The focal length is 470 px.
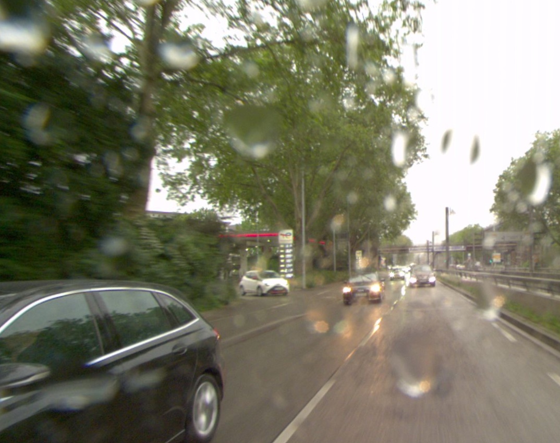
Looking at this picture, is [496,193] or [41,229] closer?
[41,229]

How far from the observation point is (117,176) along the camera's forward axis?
14.4 metres

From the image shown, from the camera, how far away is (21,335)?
321 cm

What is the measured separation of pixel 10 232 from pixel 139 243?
4.15m

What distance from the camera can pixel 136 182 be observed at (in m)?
15.1

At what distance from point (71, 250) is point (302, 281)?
23190 millimetres

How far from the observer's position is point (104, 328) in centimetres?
381

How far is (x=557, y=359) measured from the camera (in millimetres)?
6769

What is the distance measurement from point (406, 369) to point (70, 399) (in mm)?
5289

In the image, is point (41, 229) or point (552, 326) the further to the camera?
point (41, 229)

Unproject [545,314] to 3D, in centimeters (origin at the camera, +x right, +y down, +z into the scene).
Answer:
(574, 199, 910)

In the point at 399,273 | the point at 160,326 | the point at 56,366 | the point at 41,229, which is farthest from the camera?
the point at 399,273

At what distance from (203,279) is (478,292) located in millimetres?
11572

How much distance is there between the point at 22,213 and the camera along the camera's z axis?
12.4m

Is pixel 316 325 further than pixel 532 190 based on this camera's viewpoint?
No

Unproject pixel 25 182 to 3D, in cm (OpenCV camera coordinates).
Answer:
(-553, -80, 1370)

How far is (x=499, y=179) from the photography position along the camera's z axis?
68.3 m

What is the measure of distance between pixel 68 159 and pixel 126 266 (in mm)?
3381

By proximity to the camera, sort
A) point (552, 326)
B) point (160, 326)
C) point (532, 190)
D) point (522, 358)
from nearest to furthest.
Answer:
1. point (160, 326)
2. point (522, 358)
3. point (552, 326)
4. point (532, 190)

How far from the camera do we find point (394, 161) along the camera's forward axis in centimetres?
4456

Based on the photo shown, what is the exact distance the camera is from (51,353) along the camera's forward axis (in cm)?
351

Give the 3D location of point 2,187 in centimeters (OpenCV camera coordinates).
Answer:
(-640, -72, 1468)

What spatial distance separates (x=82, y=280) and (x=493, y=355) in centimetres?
1062
